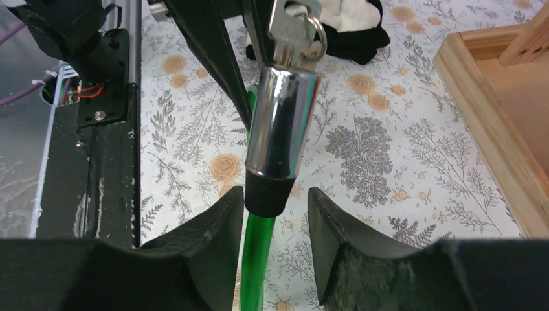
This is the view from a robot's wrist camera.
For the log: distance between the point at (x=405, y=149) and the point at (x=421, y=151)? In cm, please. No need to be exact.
It comes to 2 centimetres.
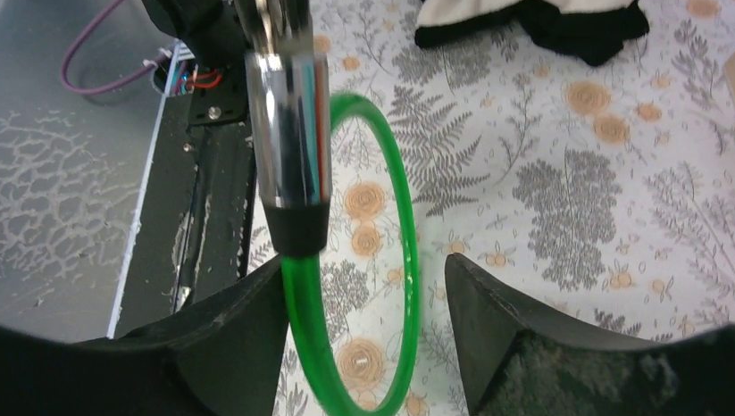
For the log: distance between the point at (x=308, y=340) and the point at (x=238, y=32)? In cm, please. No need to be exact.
It comes to 43 centimetres.
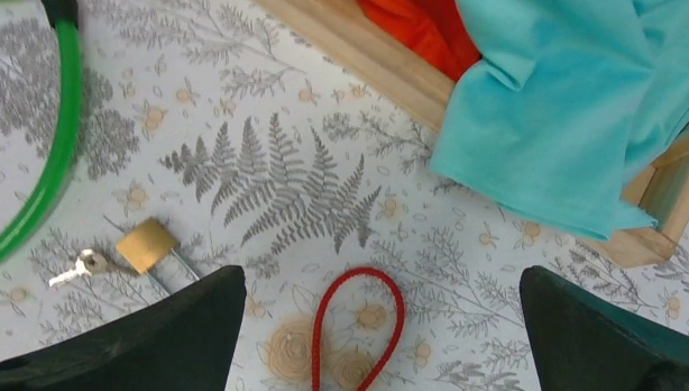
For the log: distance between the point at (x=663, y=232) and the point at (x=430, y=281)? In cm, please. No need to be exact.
It comes to 17 centimetres.
